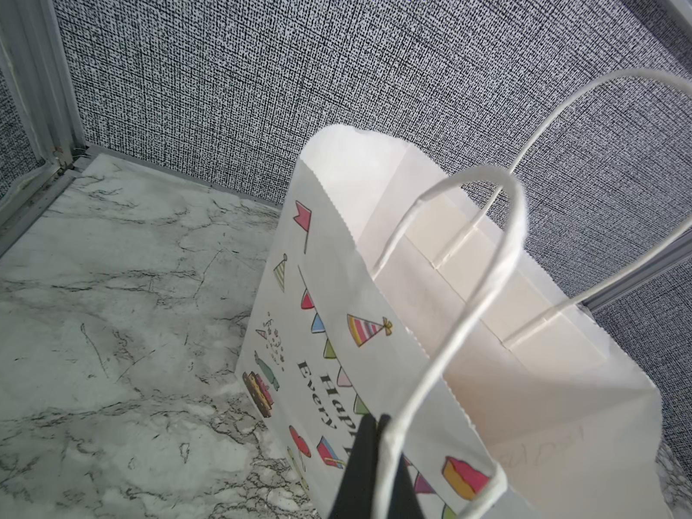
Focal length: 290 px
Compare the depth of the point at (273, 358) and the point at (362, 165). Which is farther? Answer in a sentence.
Of the point at (273, 358) and the point at (362, 165), the one with the larger depth is the point at (273, 358).
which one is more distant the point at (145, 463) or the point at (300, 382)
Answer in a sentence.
From the camera's viewpoint, the farther of the point at (145, 463) and the point at (300, 382) is the point at (145, 463).
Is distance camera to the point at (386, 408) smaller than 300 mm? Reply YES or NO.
YES
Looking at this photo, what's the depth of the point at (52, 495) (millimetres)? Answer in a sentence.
From where the picture was taken, the point at (52, 495) is about 231 mm away.
